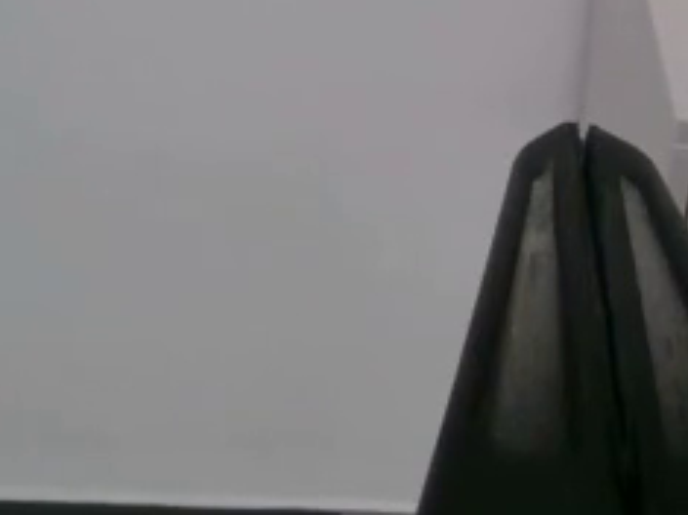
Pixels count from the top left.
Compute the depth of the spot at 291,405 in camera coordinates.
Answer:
30.3 inches
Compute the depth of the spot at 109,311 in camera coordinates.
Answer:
28.3 inches
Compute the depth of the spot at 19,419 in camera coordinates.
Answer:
32.1 inches
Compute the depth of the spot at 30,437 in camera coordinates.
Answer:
32.6 inches
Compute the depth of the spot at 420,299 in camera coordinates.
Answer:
26.6 inches
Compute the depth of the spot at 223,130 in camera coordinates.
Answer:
23.6 inches
